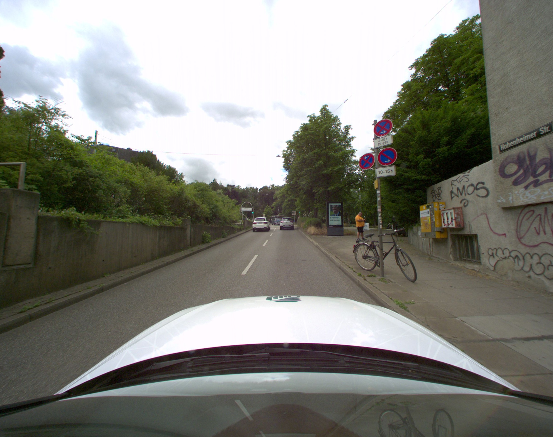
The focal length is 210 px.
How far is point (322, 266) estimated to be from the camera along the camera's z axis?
21.7ft

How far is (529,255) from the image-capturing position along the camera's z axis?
3.60 m

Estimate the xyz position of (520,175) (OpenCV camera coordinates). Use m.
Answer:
(4.25, -0.73, 3.66)

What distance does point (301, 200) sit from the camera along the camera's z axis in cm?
2853

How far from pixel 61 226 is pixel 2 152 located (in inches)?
83.2

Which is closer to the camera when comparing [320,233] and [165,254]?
[165,254]

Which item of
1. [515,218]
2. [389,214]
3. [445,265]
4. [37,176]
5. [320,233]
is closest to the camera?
[515,218]

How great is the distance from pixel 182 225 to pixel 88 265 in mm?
4977

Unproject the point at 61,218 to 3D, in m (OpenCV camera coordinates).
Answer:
(-4.39, 0.03, 4.15)

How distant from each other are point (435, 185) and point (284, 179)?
18.9 m

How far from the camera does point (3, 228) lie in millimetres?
3296

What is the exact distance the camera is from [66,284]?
4242 mm

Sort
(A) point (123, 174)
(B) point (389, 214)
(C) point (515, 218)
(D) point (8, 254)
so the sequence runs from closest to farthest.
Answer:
(D) point (8, 254) → (C) point (515, 218) → (A) point (123, 174) → (B) point (389, 214)

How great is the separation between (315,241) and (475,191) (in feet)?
27.4

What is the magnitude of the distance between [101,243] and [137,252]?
1.35 metres

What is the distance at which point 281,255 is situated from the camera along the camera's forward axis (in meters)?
8.75

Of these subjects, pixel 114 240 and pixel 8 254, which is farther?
pixel 114 240

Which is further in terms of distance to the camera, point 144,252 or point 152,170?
point 152,170

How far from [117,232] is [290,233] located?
15774 mm

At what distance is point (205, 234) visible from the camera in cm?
1178

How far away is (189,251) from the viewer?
360 inches

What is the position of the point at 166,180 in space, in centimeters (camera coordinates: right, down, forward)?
(-514, -163, 932)

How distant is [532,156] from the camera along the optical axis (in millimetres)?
3505
